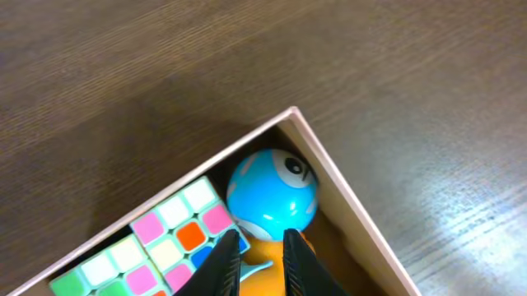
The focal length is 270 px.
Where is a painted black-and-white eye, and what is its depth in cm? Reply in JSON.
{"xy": [293, 171], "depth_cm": 16.2}
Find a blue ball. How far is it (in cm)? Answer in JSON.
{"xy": [272, 191], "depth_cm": 15.8}
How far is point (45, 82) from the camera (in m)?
0.22
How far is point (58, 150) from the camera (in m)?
0.22
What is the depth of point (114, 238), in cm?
16.8
